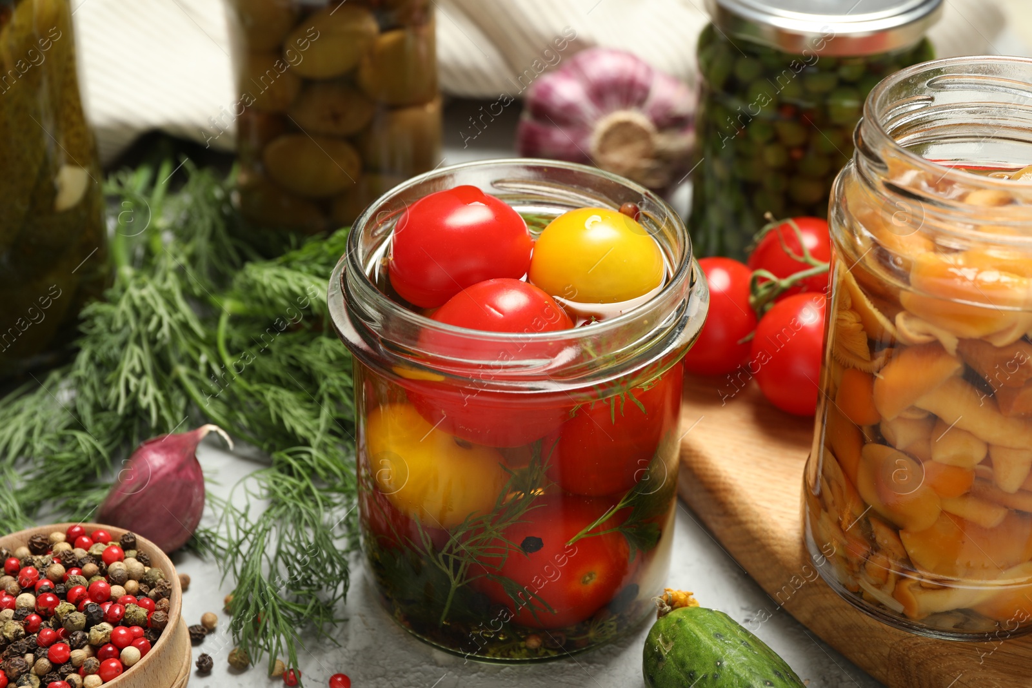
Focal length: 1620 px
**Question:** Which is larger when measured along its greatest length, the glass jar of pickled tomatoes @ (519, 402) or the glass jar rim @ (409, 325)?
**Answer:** glass jar of pickled tomatoes

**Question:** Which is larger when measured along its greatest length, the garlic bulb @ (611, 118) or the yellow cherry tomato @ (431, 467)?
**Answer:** garlic bulb

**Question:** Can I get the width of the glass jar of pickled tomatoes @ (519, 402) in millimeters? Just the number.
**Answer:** 69

